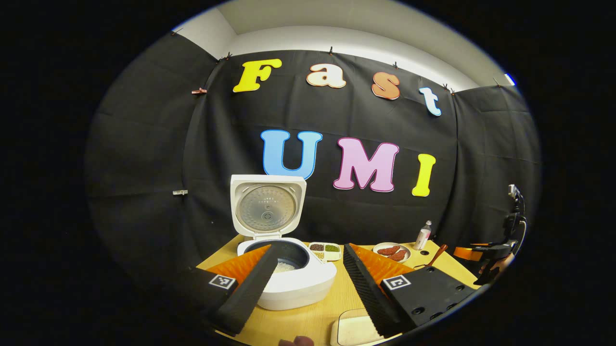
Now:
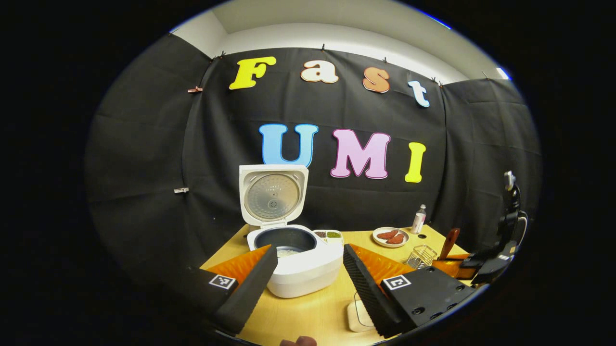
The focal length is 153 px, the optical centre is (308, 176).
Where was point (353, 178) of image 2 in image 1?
[357, 190]
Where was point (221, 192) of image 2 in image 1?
[220, 197]
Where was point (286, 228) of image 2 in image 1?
[279, 241]
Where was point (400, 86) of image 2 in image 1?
[411, 92]
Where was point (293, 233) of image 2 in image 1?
[287, 246]
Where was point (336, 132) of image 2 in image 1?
[341, 141]
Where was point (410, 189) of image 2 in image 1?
[417, 203]
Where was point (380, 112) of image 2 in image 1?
[389, 120]
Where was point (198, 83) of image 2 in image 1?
[203, 84]
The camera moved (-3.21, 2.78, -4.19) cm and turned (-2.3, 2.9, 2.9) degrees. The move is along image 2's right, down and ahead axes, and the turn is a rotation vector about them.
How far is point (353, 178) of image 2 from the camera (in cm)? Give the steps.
Same point in image 1: (357, 190)
Lens distortion: small
Corrected for the turn = (357, 190) rotated by (2.3, -2.9, -2.9) degrees = (349, 181)
Disparity in x = 349 - 353 = -4 px, too small to triangulate
Depth by eye ≈ 82.3 cm
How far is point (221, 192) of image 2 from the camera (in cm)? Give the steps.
Same point in image 1: (220, 197)
Lens distortion: too large to triangulate
Depth by eye ≈ 82.6 cm
